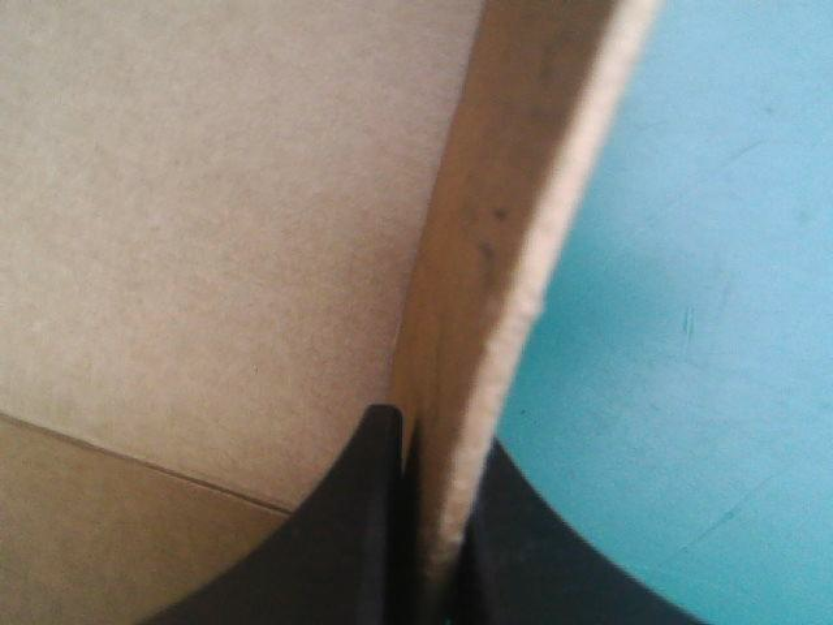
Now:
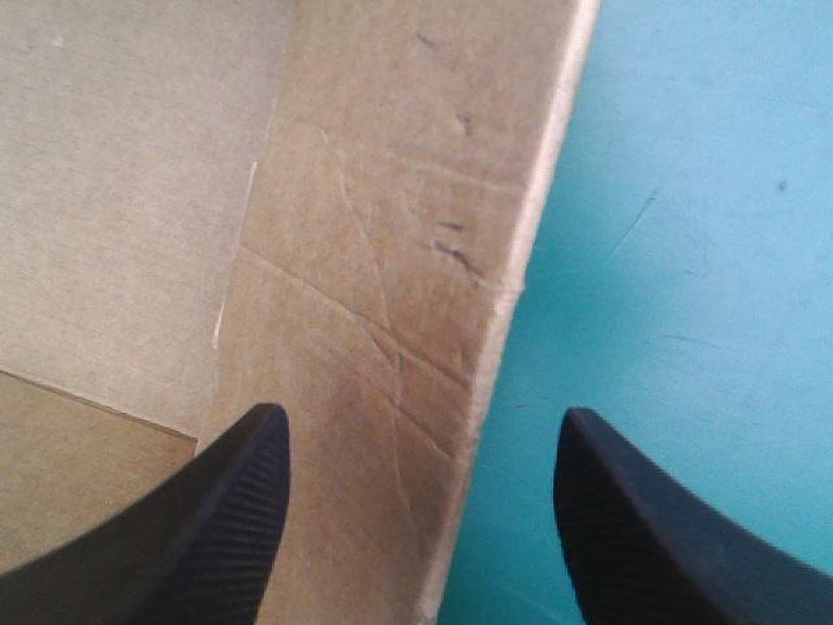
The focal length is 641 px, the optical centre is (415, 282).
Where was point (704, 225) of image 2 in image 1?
[781, 557]
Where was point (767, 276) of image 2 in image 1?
out of view
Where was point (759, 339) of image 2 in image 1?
out of view
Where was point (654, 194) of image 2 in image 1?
[734, 510]
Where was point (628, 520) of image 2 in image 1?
on the gripper
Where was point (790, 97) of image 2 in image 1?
out of view
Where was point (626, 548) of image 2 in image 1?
on the gripper
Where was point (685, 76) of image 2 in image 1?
[804, 395]
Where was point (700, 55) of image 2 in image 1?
[828, 378]
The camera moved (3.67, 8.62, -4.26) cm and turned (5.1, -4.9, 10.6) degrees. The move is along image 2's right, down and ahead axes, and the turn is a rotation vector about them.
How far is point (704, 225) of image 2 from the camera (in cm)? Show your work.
Match in image 1: (781, 557)
Lens distortion: small
Without the rotation = (781, 557) rotated by (-5.1, 4.9, -10.6) degrees = (930, 560)
Disparity in y = 560 − 225 = 335 px
Pixels from centre = 560 − 282 = 278 px
Depth = (focal length × move down − pixels from centre × move ahead) ÷ disparity = (641 × 8.62 − 278 × (-4.26)) ÷ 335 = (5525.42 − (-1184.28)) ÷ 335 = 6709.7 ÷ 335 = 20.0 cm
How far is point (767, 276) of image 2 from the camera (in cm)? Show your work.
Match in image 1: out of view, so can't triangulate
Depth by eye ≈ 20.0 cm
